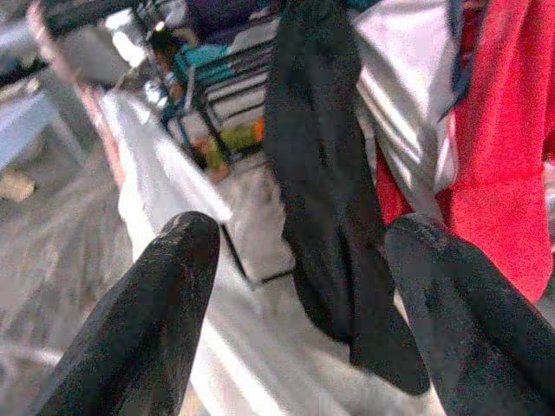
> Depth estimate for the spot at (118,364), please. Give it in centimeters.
5.4 centimeters
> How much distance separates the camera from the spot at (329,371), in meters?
0.777 meters
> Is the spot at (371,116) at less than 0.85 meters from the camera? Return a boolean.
True
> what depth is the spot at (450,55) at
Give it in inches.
14.8 inches
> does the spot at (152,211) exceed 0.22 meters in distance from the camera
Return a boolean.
True
